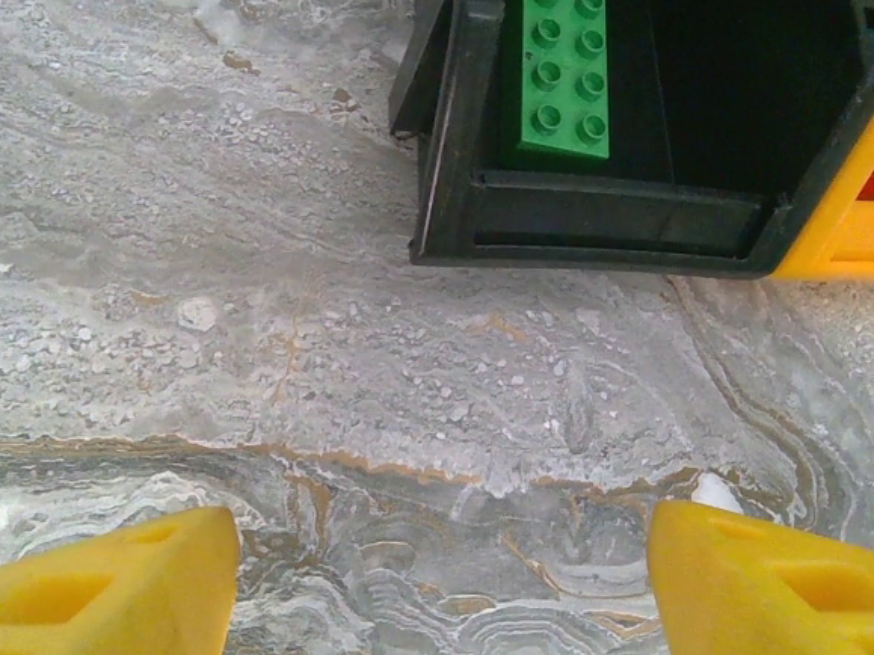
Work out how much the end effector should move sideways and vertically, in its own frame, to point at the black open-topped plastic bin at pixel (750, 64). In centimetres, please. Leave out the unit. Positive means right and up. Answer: 10.0, 6.3
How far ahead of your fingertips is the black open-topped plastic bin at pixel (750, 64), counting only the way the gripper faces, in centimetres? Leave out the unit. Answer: 13.8
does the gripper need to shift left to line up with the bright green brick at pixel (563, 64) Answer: no
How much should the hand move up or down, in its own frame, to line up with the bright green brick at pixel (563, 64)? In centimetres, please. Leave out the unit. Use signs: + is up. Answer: 6.2
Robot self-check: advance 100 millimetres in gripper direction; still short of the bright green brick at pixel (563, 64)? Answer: yes
